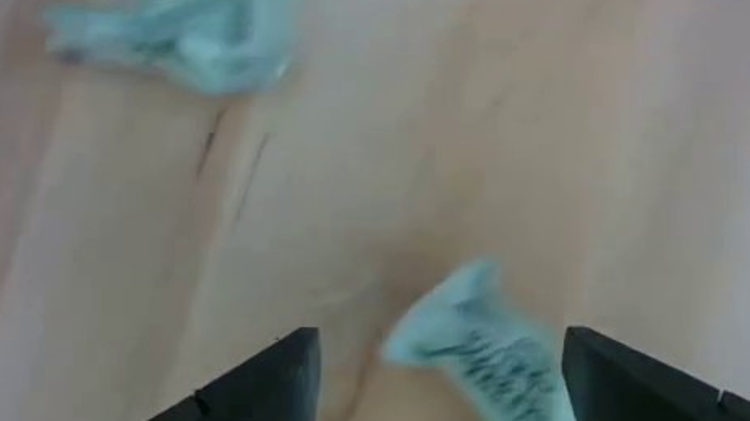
The gripper is lined up with the pale green packet @ (201,31) once it moves 5.8 centimetres to the left and 6.4 centimetres up.
For the fingertips to be even with the pale green packet @ (201,31), the arm must advance 3.9 centimetres.
